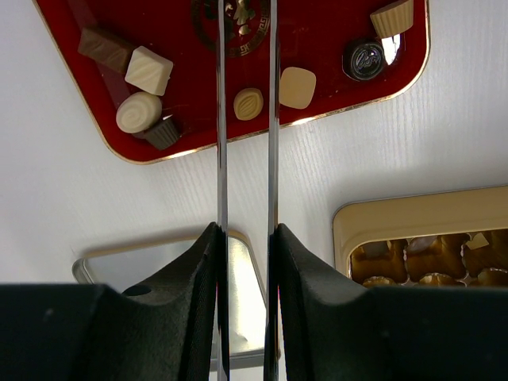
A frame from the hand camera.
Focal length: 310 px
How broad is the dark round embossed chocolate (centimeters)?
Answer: 2.7 cm
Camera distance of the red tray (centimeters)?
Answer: 21.2 cm
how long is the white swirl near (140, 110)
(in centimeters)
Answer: 3.6 cm
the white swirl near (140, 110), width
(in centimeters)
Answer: 2.5 cm
